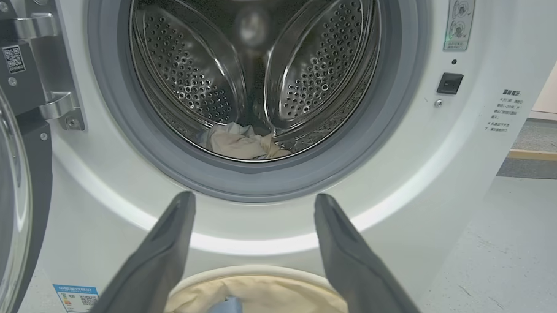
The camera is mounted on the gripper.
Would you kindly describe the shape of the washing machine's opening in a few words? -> Round, like a circle
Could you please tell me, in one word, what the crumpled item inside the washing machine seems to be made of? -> Fabric
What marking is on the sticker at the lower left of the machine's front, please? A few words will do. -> A QR code on blue and white
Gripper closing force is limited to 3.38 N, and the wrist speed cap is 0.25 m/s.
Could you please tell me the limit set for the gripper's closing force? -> The gripper's closing force is limited to 3.38 N.
distance from the steel drum at (253, 66) to the spot at pixel (180, 163) in cm? Digits only. -> 36.9
